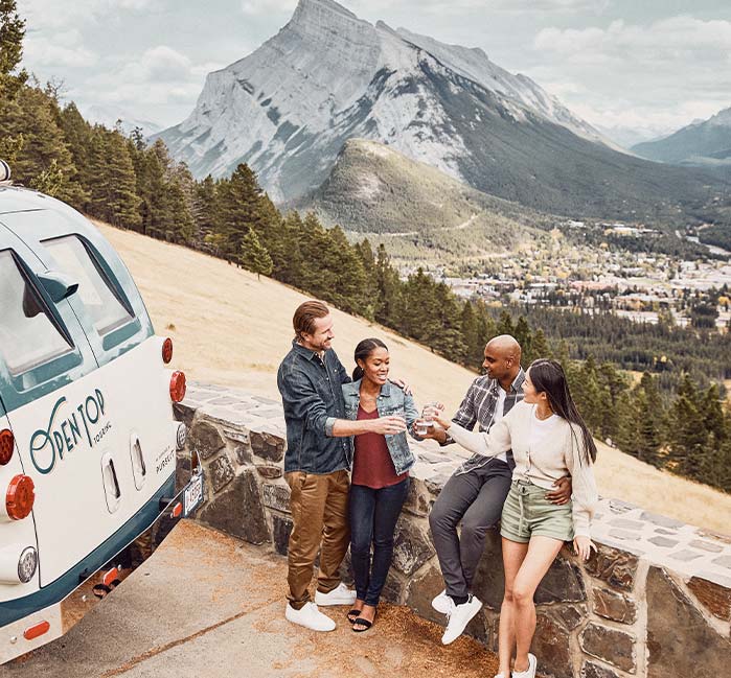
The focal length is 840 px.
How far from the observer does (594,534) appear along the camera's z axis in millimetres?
4281

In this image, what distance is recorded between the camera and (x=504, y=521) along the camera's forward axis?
444cm

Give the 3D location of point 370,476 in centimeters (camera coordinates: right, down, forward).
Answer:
(3, 82, 495)

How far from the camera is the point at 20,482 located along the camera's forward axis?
324 cm

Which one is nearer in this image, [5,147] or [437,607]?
[437,607]

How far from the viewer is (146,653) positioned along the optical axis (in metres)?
4.69

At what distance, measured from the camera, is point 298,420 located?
4.84 metres

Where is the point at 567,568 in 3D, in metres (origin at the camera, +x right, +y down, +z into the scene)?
(1.04, 1.18, 4.30)

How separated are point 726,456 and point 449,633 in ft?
204

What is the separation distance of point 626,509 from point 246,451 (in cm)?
268

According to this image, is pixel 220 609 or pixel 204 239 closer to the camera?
pixel 220 609

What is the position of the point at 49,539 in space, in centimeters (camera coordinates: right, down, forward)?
(-131, 83, 346)

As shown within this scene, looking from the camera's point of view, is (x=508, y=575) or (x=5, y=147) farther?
(x=5, y=147)

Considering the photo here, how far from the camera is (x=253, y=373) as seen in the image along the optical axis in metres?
28.2

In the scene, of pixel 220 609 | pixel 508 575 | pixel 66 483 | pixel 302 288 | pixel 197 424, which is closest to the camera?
pixel 66 483

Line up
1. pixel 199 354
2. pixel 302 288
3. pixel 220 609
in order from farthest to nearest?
pixel 302 288 → pixel 199 354 → pixel 220 609

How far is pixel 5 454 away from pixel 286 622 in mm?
2464

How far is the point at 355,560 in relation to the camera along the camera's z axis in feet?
16.6

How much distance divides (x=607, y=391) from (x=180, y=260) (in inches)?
1586

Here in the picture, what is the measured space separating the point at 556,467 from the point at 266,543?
260 cm

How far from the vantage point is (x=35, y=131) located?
2044 inches

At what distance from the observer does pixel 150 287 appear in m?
41.6

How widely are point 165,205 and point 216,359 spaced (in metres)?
40.8
